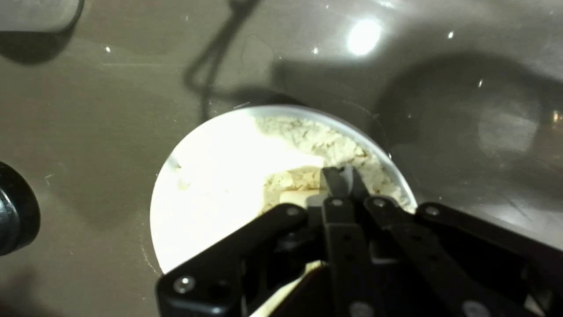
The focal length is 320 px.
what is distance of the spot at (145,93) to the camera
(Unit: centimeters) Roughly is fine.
Looks like 26cm.

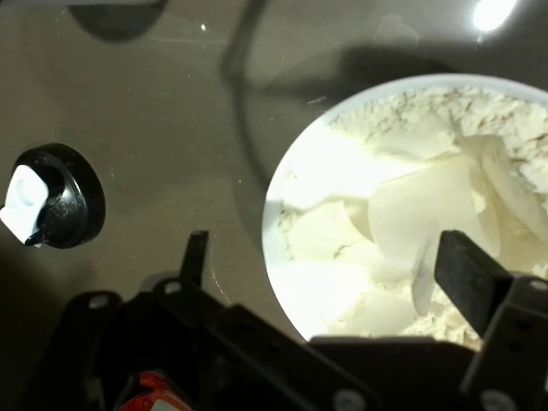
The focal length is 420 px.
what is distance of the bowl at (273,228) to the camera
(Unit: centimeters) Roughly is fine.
Looks like 22cm.

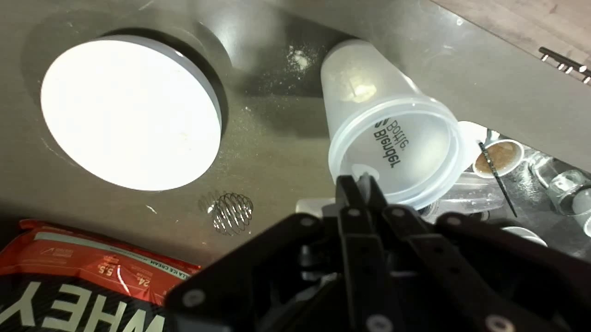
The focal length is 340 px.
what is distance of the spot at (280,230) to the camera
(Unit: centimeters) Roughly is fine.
Looks like 12cm.

